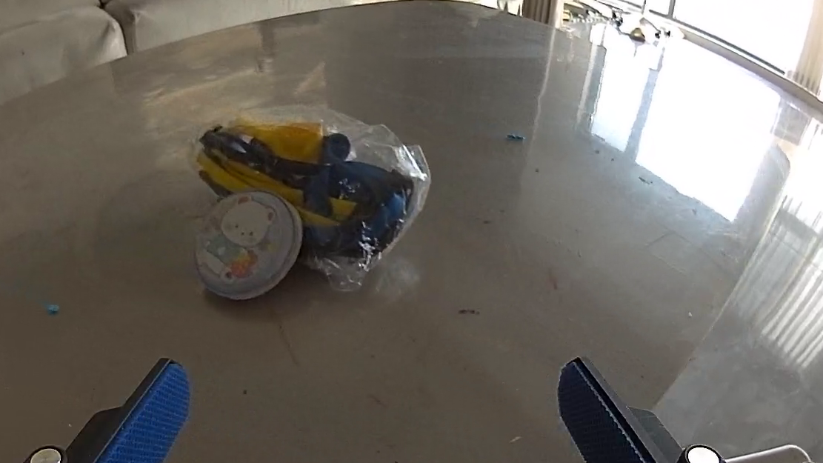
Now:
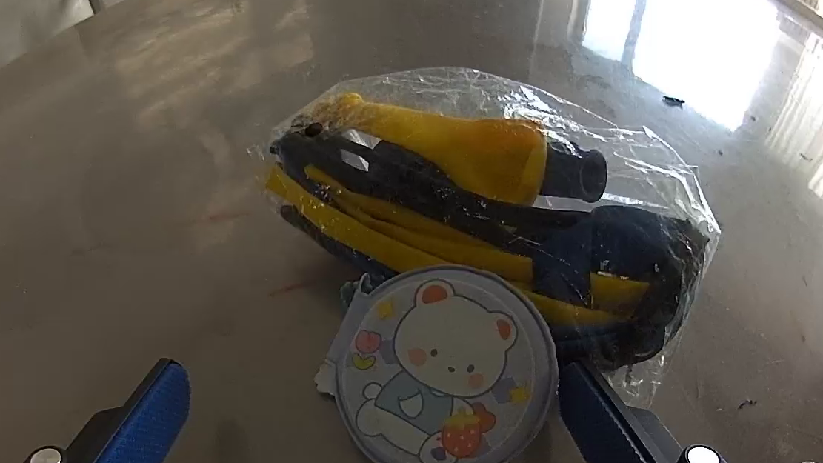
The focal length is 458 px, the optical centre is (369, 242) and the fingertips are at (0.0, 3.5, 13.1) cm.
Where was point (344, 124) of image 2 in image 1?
[238, 130]
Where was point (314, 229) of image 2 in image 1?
[211, 180]
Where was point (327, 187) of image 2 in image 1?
[221, 159]
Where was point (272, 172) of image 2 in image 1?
[198, 153]
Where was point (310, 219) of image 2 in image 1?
[210, 175]
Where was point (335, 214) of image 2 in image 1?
[221, 172]
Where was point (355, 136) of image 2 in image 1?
[243, 137]
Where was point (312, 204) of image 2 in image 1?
[213, 168]
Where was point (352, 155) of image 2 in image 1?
[238, 145]
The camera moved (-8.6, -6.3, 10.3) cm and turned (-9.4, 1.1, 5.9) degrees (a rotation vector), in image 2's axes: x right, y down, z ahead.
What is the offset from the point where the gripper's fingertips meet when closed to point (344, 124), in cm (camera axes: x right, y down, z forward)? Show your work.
Match in image 1: (238, 130)
Lens distortion: too large to triangulate
Estimated depth: about 14.1 cm
Right of the camera = (x - centre x) * depth / focal length = (344 - 369) * 14.1 / 458 = -0.8 cm
Down from the camera = (y - centre y) * depth / focal length = (124 - 242) * 14.1 / 458 = -3.6 cm
From the fingertips = (right, down, depth) - fingertips = (-0.8, -3.6, 14.1) - (0.0, 3.5, 13.1) = (-0.8, -7.1, 1.0) cm
Between the fingers? no
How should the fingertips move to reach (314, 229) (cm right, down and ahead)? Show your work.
Match in image 1: (211, 180)
Lens distortion: too large to triangulate
Estimated depth: about 14.3 cm
Right of the camera = (x - centre x) * depth / focal length = (314 - 369) * 14.3 / 458 = -1.7 cm
Down from the camera = (y - centre y) * depth / focal length = (229 - 242) * 14.3 / 458 = -0.4 cm
From the fingertips = (right, down, depth) - fingertips = (-1.7, -0.4, 14.3) - (0.0, 3.5, 13.1) = (-1.7, -3.9, 1.2) cm
Between the fingers? no
